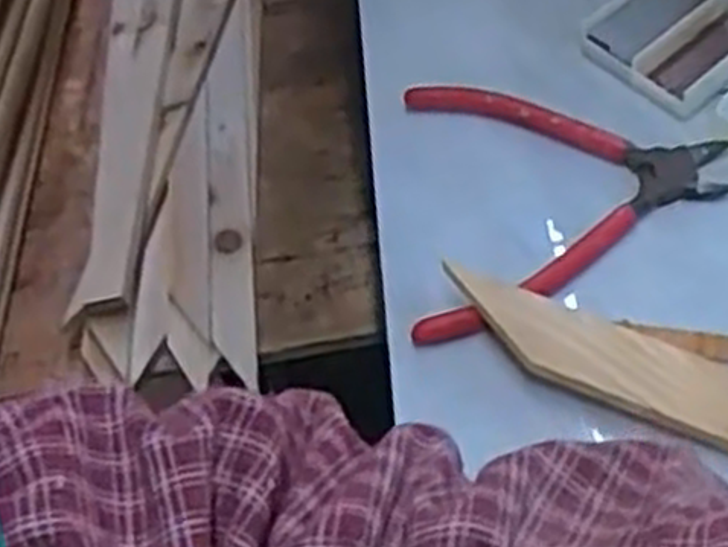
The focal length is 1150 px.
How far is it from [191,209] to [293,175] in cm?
8.7

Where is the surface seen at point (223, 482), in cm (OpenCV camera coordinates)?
(-2.8, 4.2, 24.6)

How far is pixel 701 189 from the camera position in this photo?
1.535ft

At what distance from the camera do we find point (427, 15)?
0.577 metres

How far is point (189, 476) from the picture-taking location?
0.762ft

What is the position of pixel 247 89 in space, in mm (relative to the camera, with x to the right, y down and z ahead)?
(-85, -139, 883)

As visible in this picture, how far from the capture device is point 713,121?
1.594 ft

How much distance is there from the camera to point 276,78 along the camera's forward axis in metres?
0.921

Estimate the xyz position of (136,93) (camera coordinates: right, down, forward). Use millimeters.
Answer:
(-172, -140, 920)

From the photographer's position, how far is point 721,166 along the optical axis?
1.561 feet

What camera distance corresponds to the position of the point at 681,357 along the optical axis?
422 mm

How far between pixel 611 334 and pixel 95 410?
23.1 centimetres

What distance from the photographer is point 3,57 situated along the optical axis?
2.786ft

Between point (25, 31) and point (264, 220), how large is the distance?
22.7 centimetres

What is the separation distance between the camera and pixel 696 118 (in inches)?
19.37

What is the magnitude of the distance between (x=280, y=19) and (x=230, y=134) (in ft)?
0.499
